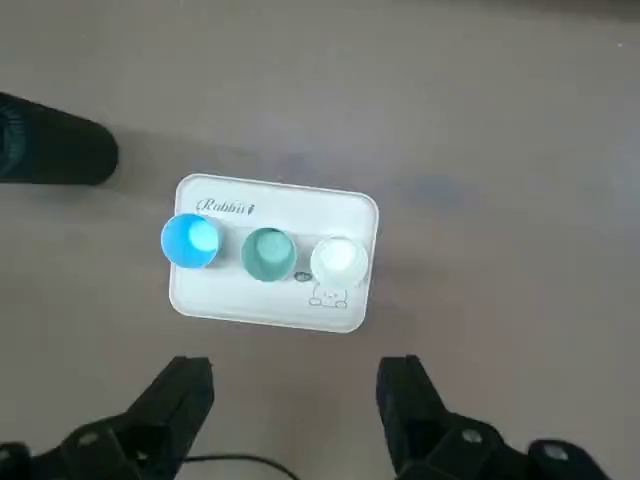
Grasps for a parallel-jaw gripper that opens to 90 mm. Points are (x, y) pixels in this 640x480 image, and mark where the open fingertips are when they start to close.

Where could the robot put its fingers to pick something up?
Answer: [[238, 245], [293, 274]]

